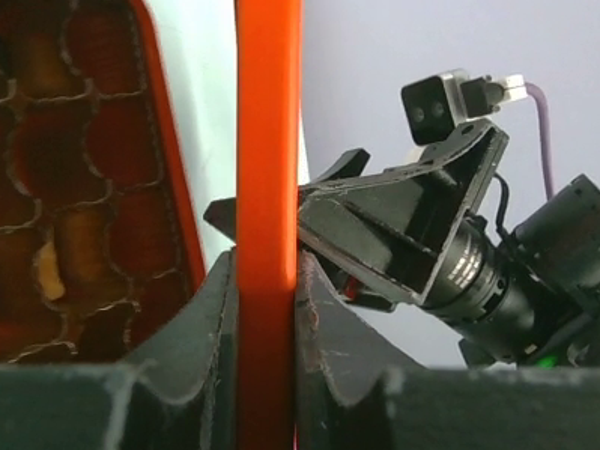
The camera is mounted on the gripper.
- closest between the spot at 369,14 and the spot at 412,282: The spot at 412,282
- farther-by the spot at 516,68 vs the spot at 468,241: 33.7 centimeters
- nearer of the spot at 435,56 and the spot at 354,331: The spot at 354,331
- the spot at 271,401 camera distance: 11.3 centimeters
